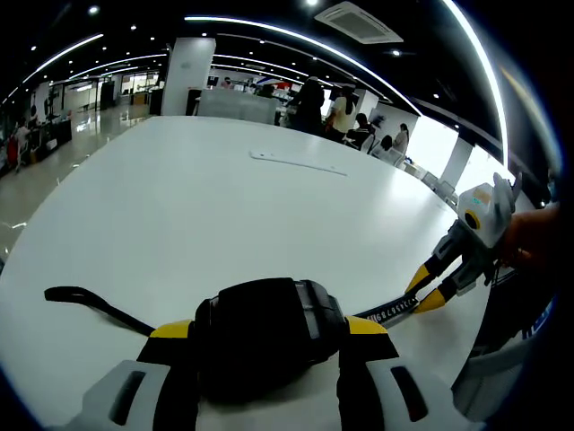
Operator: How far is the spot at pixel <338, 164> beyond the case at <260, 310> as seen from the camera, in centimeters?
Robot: Close to 47.0 cm.
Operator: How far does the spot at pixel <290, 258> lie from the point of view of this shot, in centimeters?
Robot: Somewhere near 20.9 cm.
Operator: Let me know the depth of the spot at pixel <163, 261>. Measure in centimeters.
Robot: Estimated at 16.3 cm.
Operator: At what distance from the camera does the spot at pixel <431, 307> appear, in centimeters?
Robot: The depth is 16.8 cm.
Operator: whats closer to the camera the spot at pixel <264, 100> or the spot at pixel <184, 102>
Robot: The spot at pixel <264, 100>, by the look of it.
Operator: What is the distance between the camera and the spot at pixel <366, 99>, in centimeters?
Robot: About 462.9 cm from the camera.
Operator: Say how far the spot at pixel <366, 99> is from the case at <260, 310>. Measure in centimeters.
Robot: Close to 684.3 cm.
